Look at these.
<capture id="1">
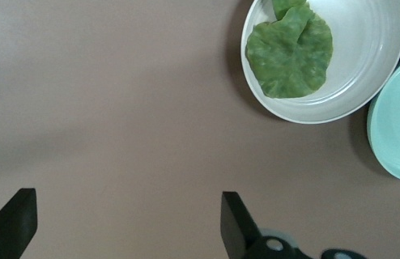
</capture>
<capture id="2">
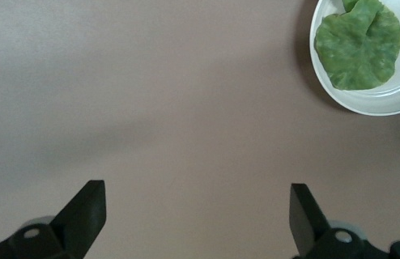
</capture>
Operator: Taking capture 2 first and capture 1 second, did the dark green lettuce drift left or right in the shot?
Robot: left
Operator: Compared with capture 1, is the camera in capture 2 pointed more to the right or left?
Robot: left
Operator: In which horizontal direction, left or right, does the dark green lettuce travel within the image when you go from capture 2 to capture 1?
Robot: left
